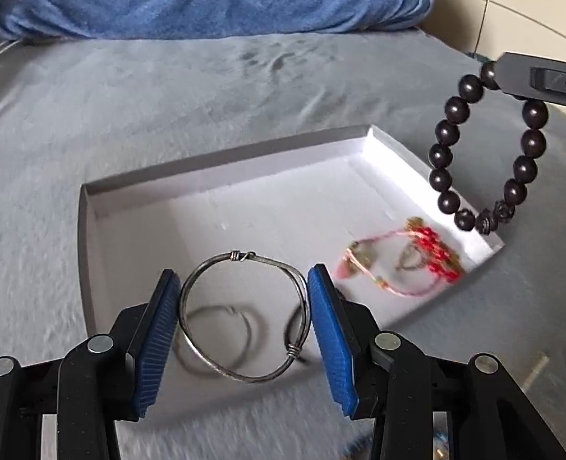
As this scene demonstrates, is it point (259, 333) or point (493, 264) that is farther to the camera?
point (493, 264)

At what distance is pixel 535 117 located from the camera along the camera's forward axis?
11.8 centimetres

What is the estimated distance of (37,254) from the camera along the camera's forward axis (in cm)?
22.3

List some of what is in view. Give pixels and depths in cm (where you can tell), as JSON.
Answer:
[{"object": "dark bead bracelet", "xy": [490, 151]}, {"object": "grey bedspread", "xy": [77, 113], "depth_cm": 37.9}, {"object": "white tray", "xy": [223, 180], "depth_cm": 29.7}]

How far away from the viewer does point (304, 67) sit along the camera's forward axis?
55.7 centimetres

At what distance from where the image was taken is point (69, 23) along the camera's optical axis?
1.930 ft

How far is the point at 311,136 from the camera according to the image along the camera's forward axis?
1.045ft

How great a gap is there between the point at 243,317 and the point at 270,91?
354mm

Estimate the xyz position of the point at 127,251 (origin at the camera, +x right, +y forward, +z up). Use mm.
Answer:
(-115, 239, -18)

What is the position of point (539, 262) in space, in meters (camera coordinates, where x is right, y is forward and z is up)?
(0.257, 0.275, -0.040)

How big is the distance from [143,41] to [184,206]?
58.4 cm

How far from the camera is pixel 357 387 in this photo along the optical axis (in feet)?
0.227

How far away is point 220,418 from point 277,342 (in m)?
0.060

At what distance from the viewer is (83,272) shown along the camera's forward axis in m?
0.185

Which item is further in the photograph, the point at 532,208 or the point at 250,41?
the point at 250,41

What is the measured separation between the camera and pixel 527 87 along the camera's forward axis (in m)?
0.111

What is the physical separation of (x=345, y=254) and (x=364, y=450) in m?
0.144

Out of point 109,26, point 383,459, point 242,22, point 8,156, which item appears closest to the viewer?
point 383,459
